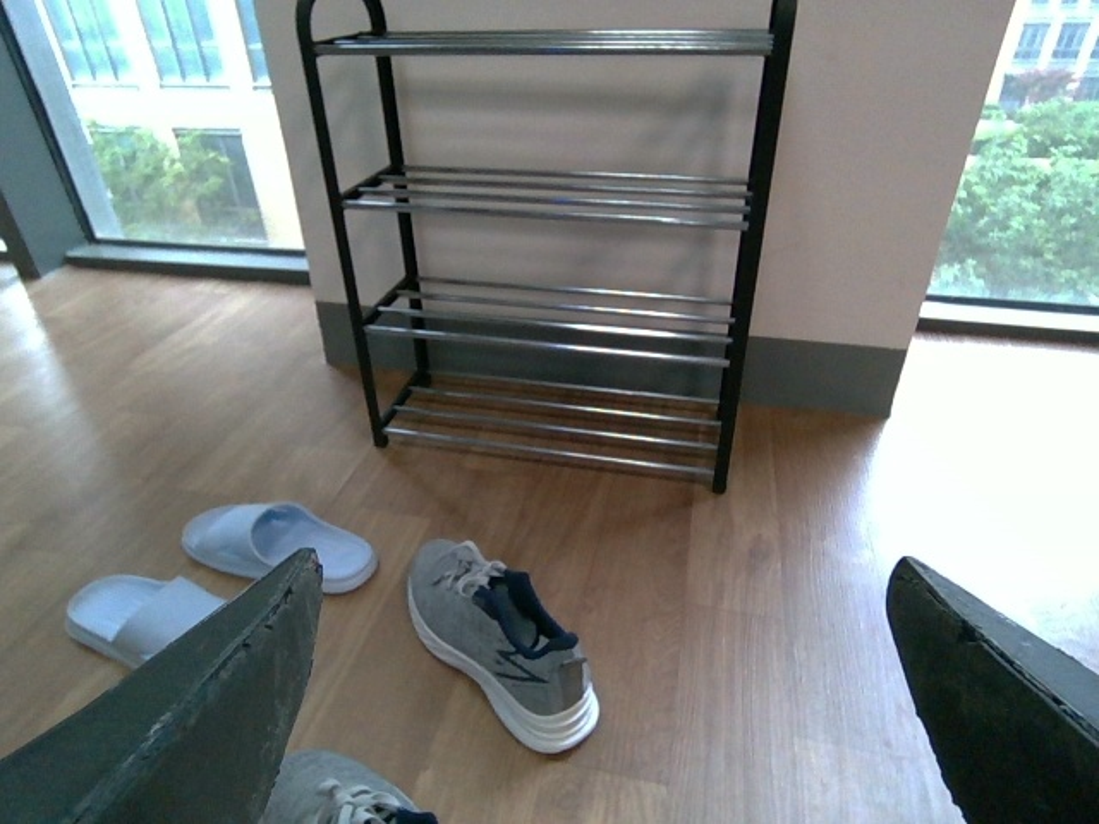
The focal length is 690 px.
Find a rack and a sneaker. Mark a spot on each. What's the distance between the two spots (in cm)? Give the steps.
Rack: at (586, 419), depth: about 107.8 cm
Sneaker: at (483, 622), depth: about 63.6 cm
Offset across the image: about 22.3 cm
Depth offset = 107.8 - 63.6 = 44.2 cm
Distance = sqrt(offset across the image^2 + depth offset^2) = sqrt(22.3^2 + 44.2^2) = 49.5 cm
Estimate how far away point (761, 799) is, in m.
0.591
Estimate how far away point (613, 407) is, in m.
1.106
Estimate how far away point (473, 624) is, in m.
0.642
